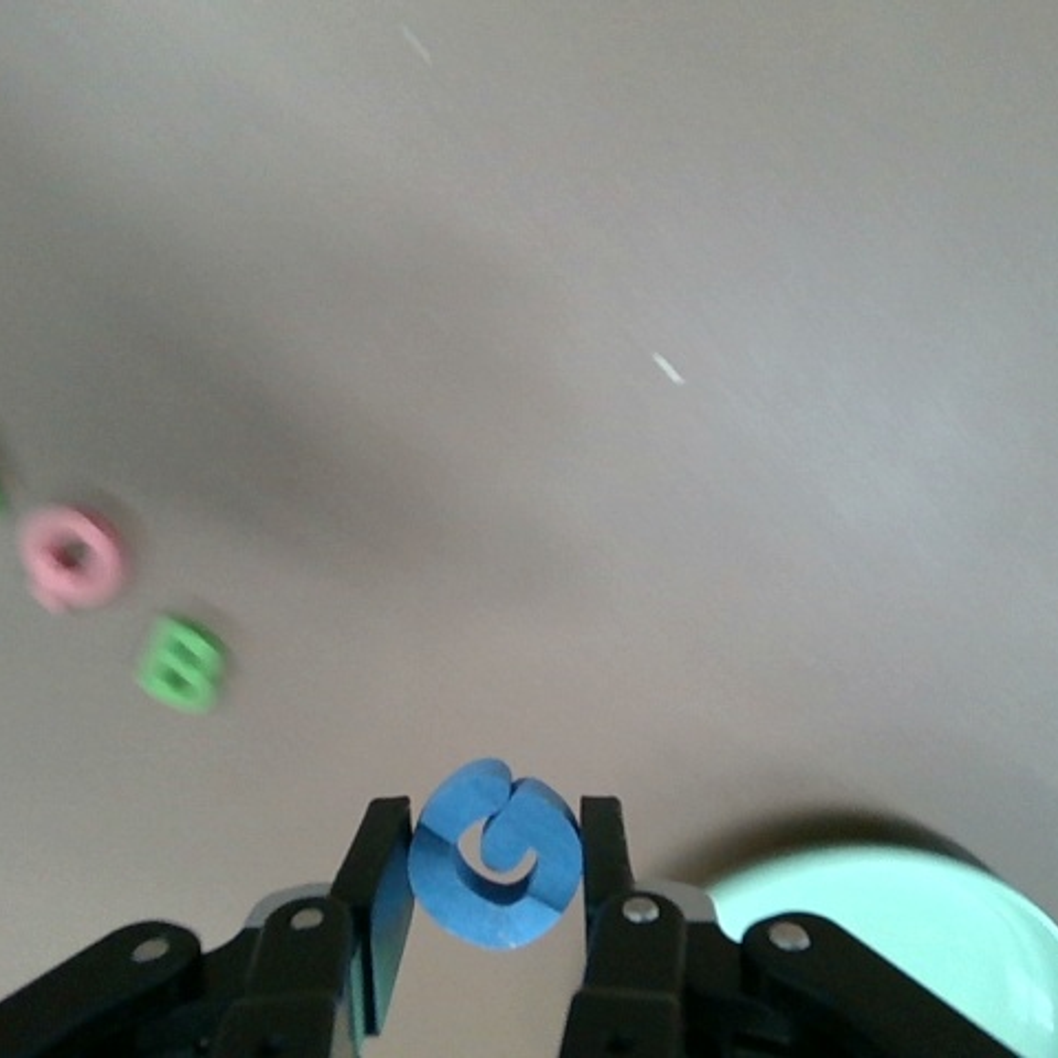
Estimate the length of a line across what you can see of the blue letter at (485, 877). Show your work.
Real size ≈ 3.0 cm
Edges: (455, 936), (537, 780)
Size in the image = √((537 - 455)² + (936 - 780)²) = 176 px
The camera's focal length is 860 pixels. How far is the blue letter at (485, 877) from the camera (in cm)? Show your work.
Depth = focal length × real size / size in the image = 860 × 3.0 / 176 = 14.7 cm
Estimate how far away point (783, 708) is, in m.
0.33
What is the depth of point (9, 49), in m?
0.27
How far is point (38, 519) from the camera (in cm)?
31.2
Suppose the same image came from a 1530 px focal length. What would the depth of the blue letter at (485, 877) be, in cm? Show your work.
Depth = focal length × real size / size in the image = 1530 × 3.0 / 176 = 26.1 cm
